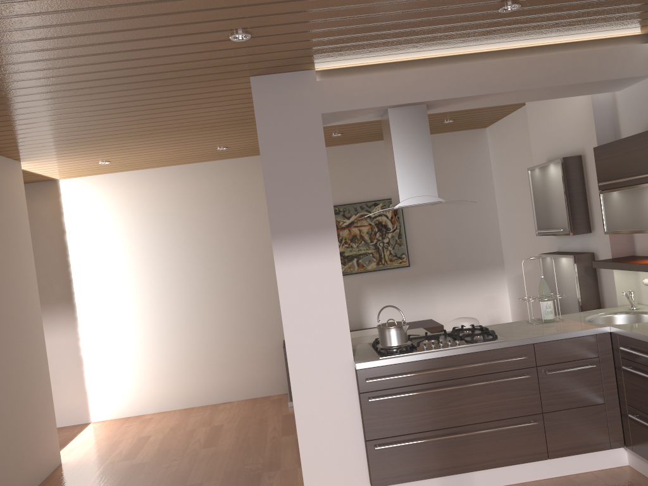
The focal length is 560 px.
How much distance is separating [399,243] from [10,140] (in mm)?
3974

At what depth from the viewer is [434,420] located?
3.38m

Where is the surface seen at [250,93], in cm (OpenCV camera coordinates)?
(-50, -100, 377)

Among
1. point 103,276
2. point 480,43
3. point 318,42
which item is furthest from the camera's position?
point 103,276

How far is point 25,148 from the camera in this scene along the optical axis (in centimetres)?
448

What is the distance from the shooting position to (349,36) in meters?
2.93

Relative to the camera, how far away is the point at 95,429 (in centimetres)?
588

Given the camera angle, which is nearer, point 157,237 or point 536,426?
point 536,426

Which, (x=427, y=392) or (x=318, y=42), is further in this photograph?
(x=427, y=392)

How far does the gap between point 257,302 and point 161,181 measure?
68.0 inches

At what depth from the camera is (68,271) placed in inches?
243

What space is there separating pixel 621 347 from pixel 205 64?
2893mm

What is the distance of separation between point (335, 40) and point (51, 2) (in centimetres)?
138

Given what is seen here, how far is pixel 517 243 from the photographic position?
19.9 ft

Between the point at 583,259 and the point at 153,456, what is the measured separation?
3897 millimetres

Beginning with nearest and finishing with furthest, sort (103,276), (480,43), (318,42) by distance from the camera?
(318,42)
(480,43)
(103,276)

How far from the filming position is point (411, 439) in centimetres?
337

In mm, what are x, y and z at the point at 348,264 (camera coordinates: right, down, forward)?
(284, 241, 6368)

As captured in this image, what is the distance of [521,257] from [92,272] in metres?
4.68

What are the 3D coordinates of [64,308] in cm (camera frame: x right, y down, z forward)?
(-285, 72, 618)

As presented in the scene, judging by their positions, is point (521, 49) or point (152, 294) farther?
point (152, 294)

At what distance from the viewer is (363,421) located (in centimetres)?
335

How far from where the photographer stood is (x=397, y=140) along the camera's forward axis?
353 cm
